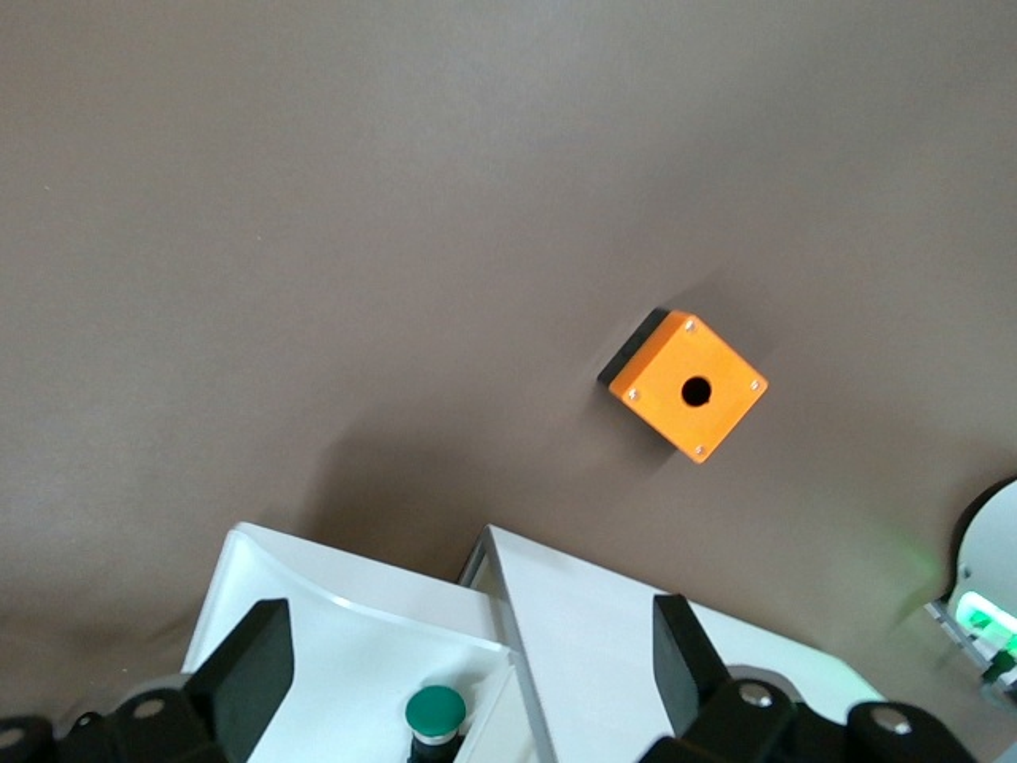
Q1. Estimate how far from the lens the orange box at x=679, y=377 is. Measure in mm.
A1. Depth: 404 mm.

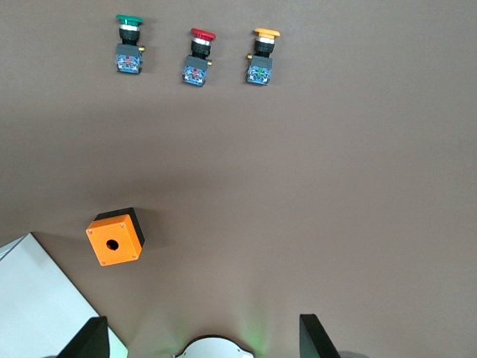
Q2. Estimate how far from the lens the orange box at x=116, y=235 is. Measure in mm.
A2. Depth: 562 mm.

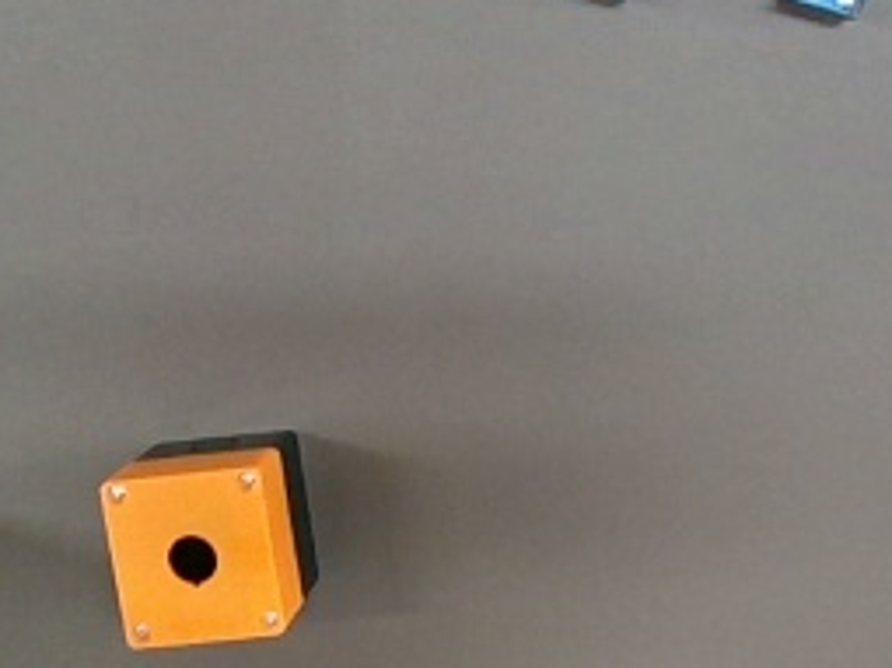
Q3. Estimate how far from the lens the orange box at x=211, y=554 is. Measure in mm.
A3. Depth: 601 mm.

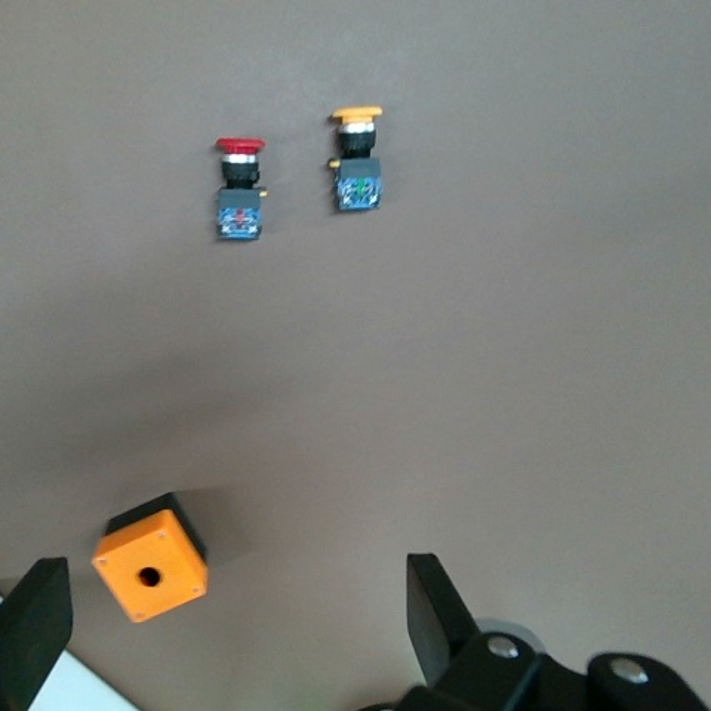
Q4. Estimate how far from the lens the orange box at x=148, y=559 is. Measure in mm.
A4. Depth: 499 mm.

